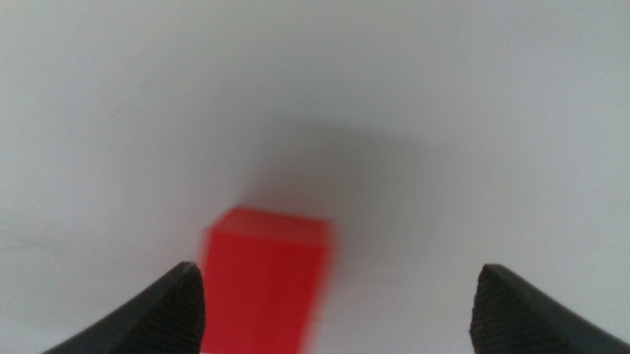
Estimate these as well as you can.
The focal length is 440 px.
What's the distance from my viewpoint to the spot at (456,79)?
=> 21.1 cm
What's the range from the camera to the spot at (186,295)?
=> 10.5 cm
depth from camera for the spot at (420,258)
=> 22.5 cm
